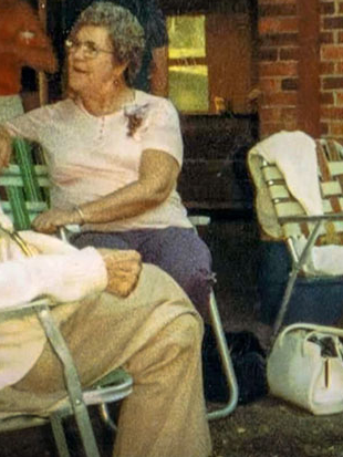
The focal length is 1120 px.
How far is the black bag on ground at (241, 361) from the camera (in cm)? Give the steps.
Endpoints: (239, 330), (240, 404)
Real size: about 28.7 cm
Size in pixels = sqrt((240 - 239)^2 + (404 - 330)^2) = 74 px
Depth = focal length * real size / size in pixels = 1120 * 28.7 / 74 = 434.4 cm
